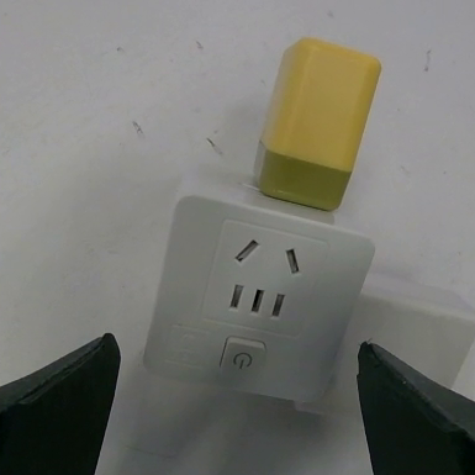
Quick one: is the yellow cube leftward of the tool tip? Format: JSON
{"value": false}
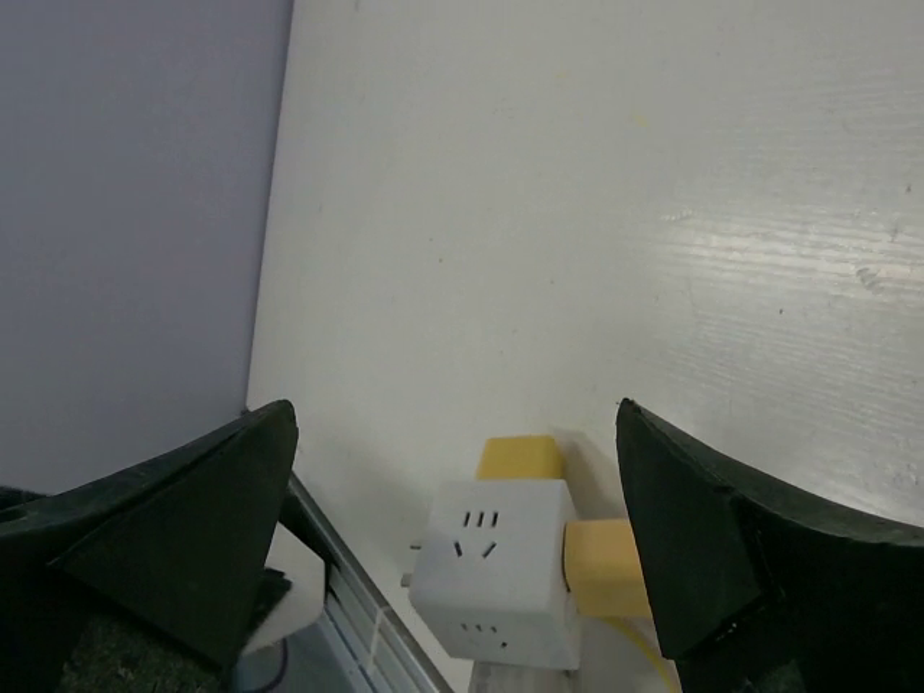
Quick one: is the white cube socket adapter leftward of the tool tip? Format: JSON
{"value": false}
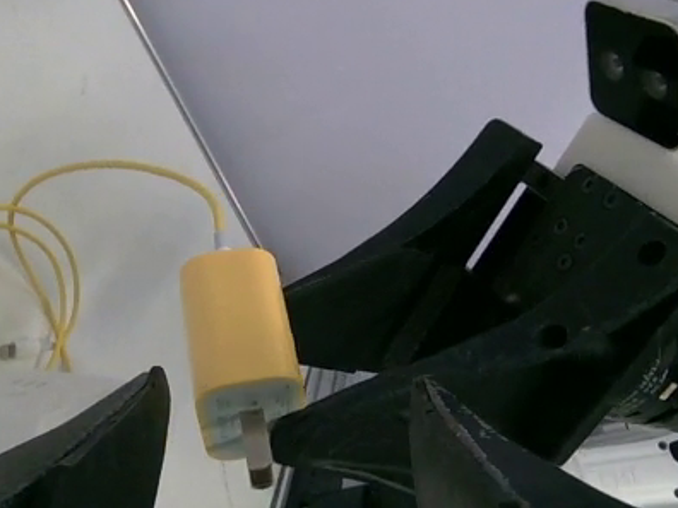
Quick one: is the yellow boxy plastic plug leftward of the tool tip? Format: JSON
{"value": true}
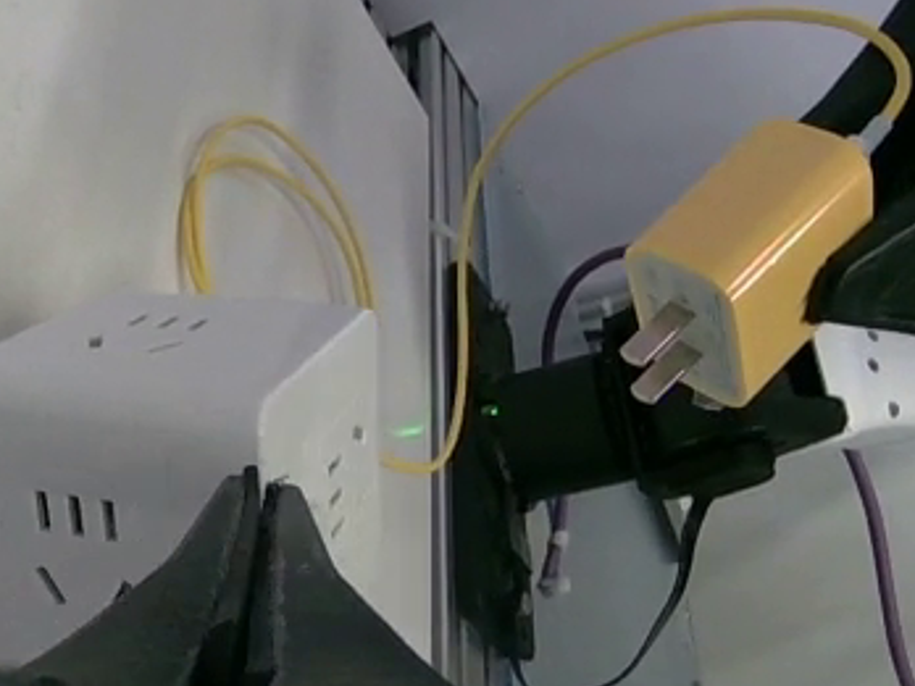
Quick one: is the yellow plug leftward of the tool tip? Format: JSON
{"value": false}
